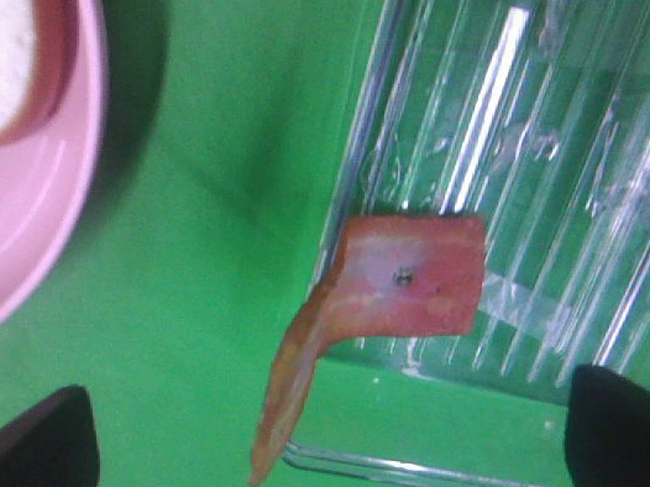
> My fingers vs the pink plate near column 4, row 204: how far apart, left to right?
left 9.5cm
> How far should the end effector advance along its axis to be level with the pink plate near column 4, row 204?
8.4cm
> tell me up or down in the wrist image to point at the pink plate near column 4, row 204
up
